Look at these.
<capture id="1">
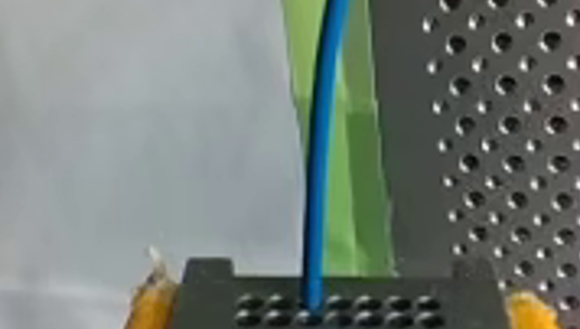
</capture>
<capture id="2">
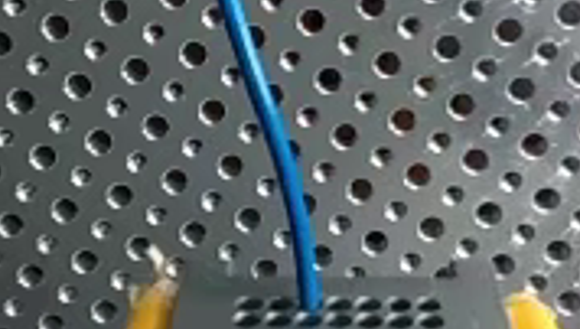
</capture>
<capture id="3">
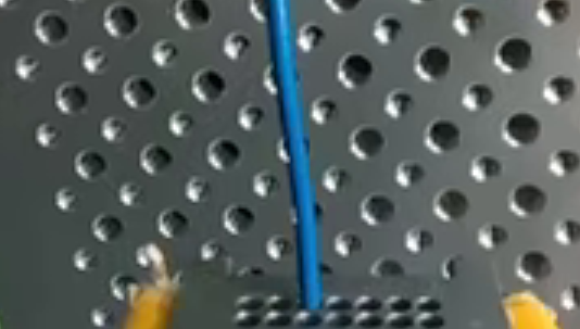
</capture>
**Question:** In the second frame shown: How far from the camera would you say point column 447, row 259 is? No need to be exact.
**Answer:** 13 inches

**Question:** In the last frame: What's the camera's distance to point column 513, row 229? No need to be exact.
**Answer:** 10 inches

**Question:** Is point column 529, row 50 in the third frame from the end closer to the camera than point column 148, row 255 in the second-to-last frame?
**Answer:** no

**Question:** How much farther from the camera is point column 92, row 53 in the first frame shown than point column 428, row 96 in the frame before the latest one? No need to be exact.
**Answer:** 7 inches

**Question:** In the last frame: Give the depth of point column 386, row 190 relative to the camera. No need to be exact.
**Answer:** 10 inches

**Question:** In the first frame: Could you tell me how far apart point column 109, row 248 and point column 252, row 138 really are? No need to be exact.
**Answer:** 5 inches

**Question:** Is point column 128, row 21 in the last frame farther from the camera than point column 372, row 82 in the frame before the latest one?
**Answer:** no

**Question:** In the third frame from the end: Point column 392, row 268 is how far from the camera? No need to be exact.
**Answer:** 20 inches

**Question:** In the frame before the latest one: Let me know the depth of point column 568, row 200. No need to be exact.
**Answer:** 13 inches

